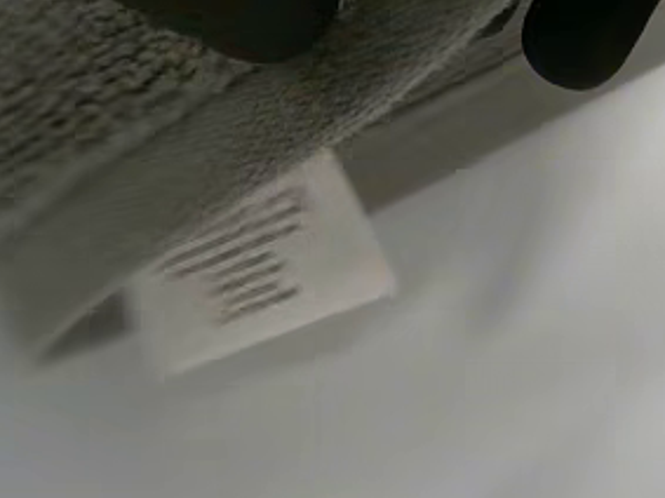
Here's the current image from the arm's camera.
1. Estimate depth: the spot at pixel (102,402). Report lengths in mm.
237 mm
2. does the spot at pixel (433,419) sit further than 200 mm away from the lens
Yes
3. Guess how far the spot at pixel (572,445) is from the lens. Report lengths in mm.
261 mm
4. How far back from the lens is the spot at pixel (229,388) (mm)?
243 mm
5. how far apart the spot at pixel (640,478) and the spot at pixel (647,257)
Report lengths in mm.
63 mm
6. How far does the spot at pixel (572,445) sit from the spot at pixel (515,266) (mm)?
53 mm
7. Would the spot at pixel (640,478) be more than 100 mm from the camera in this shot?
Yes
